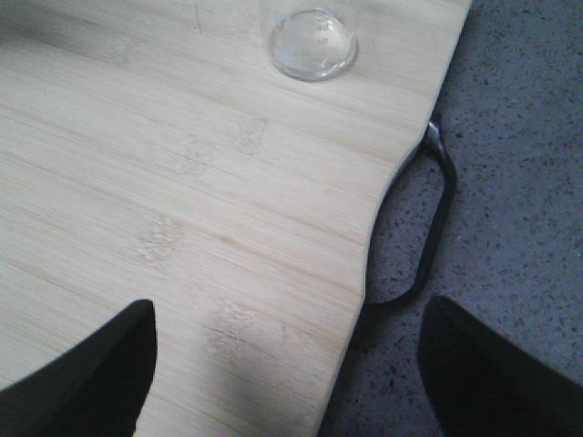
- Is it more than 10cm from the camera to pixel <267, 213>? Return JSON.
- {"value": true}
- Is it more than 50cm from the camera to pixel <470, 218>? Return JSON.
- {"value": false}
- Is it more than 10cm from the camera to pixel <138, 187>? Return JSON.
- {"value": true}
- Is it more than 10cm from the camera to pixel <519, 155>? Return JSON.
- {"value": true}
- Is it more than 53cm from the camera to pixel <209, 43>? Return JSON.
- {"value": false}
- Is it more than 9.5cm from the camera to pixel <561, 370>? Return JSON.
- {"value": true}
